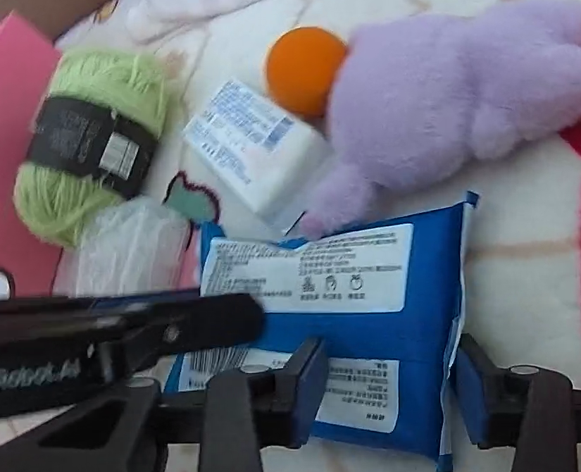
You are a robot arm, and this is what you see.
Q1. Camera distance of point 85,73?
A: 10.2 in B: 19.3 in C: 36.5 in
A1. A

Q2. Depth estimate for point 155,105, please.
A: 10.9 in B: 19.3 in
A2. A

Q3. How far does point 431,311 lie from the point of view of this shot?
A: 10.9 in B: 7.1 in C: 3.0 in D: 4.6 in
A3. D

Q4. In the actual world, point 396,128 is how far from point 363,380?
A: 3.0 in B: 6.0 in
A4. A

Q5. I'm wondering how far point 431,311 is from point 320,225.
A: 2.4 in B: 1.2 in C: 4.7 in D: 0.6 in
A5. A

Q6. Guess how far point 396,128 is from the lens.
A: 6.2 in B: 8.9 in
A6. A

